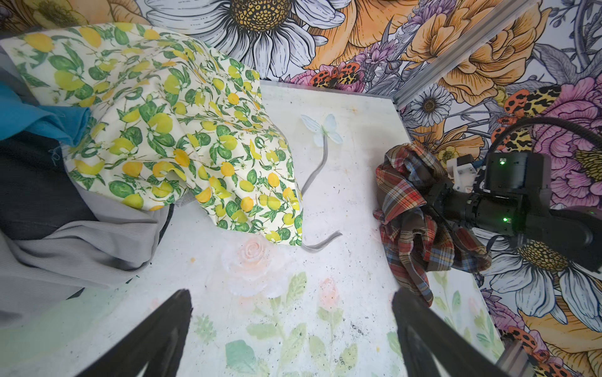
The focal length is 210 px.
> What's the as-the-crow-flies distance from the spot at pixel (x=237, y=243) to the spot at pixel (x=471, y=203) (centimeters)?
40.5
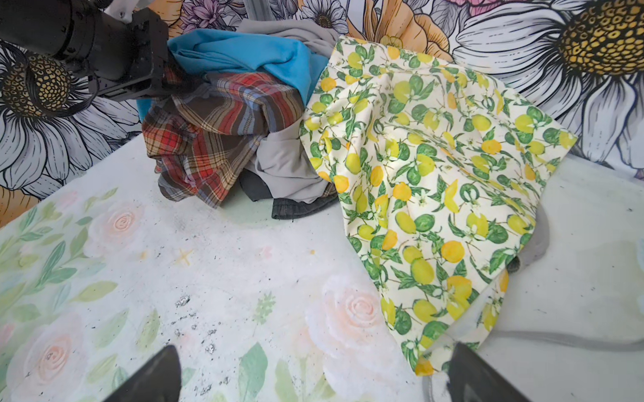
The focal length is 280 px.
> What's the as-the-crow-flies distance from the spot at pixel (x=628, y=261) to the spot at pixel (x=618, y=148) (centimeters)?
14.6
